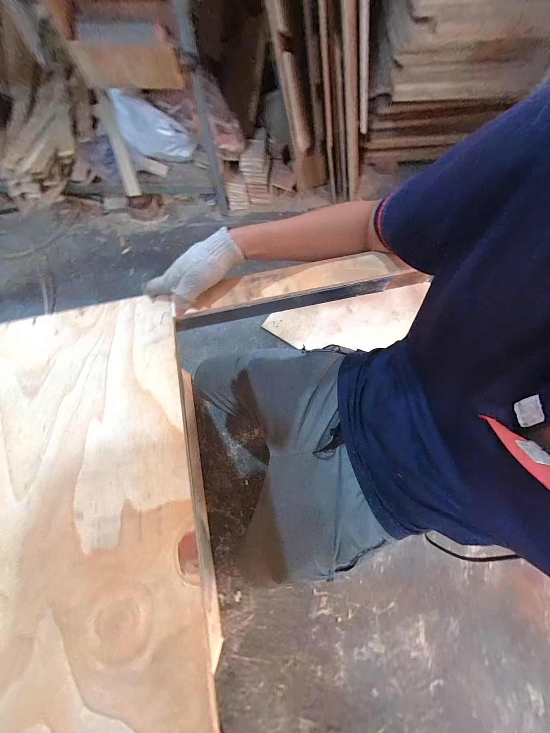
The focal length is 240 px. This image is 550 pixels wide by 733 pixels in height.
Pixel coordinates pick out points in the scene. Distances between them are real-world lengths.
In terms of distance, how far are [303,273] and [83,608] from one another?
19.21 inches

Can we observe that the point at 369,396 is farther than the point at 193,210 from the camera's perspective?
No

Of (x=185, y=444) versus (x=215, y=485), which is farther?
(x=215, y=485)

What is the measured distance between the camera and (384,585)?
0.613 m

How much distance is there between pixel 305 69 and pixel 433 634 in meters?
1.526

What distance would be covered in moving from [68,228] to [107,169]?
355mm

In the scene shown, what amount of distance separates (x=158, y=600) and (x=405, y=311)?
2.994 feet

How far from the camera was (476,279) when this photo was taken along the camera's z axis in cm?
21.4

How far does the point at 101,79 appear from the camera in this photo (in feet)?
2.021

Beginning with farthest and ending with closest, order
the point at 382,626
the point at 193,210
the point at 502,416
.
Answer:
1. the point at 193,210
2. the point at 382,626
3. the point at 502,416

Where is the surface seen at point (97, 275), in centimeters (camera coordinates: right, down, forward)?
(-67.3, -34.4, 90.8)

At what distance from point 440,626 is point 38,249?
173.7 cm

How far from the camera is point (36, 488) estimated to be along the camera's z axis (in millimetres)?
286

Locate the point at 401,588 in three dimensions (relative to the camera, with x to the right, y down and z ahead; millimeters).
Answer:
(325, 570, 612)

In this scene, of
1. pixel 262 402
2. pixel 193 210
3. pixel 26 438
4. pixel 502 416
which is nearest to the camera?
pixel 502 416

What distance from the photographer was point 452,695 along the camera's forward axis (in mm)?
543

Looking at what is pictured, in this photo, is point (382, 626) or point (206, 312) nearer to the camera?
point (206, 312)

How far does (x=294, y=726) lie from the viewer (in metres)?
0.538

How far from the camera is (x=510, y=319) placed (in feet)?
0.616

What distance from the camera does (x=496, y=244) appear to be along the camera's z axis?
19.7cm

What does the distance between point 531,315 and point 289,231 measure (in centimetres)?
28.6

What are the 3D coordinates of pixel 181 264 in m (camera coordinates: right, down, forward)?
(-0.132, -0.144, 0.336)

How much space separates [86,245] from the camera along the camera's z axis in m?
0.952
